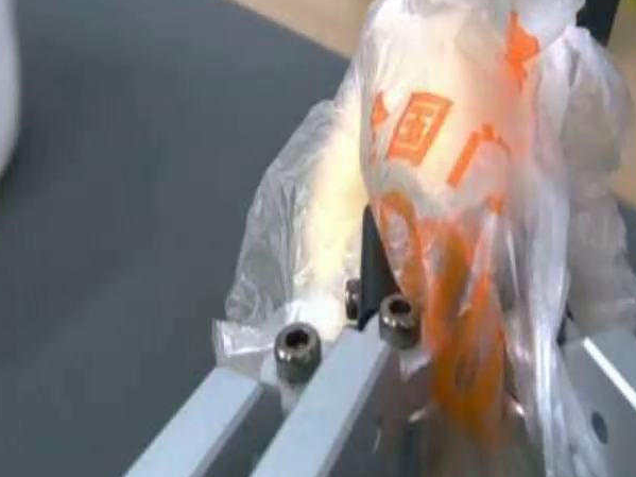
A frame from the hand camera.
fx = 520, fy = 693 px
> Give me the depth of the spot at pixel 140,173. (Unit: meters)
0.24 meters
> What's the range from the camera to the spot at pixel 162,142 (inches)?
10 inches
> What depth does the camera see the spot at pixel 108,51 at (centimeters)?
29 centimeters
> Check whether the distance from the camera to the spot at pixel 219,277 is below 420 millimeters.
Yes
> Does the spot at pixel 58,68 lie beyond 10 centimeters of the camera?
Yes
